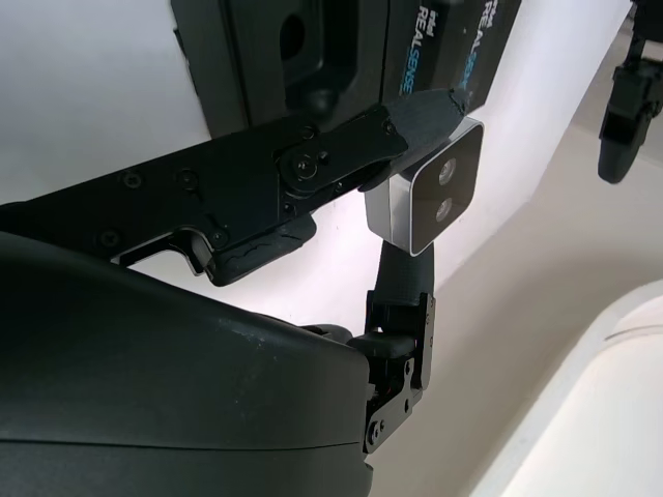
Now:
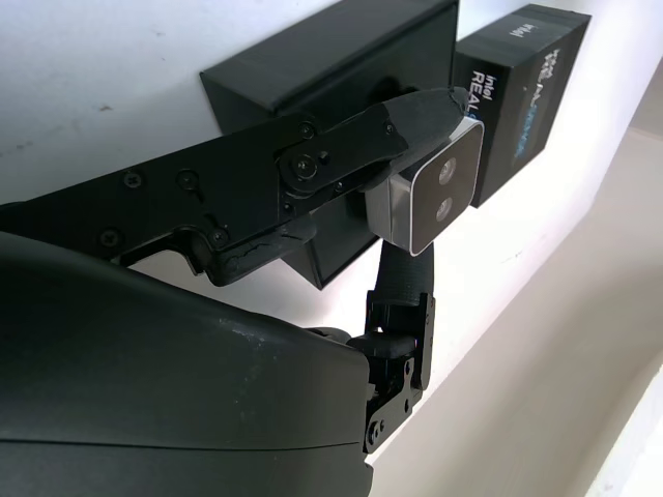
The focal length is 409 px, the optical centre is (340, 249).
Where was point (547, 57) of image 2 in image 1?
[487, 4]
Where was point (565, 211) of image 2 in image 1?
[510, 188]
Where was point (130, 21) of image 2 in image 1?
out of view
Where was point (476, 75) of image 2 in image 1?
[421, 10]
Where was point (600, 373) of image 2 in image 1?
[530, 344]
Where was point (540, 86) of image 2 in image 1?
[480, 33]
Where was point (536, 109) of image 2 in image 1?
[476, 55]
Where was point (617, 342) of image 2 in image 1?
[548, 317]
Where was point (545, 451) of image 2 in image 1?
[474, 412]
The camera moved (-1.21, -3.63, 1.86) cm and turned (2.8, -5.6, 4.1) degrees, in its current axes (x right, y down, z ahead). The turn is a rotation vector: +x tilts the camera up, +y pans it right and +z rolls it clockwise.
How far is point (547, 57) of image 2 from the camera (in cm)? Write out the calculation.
In image 1: (487, 4)
Lens distortion: small
Without the rotation = (487, 4) rotated by (-2.8, 5.6, -4.1) degrees = (511, 10)
Disparity in y = 10 - 57 = -47 px
Pixels from centre = 10 - 249 = -239 px
Depth = (focal length * move down - pixels from centre * move ahead) / disparity = (409 * (-3.63) - (-239) * 1.86) / (-47) = (-1484.67 - (-444.54)) / (-47) = -1040.13 / (-47) = 22.1 cm
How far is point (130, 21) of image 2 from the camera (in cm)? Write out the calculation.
In image 1: out of view, so can't triangulate
Depth by eye ~ 10.8 cm
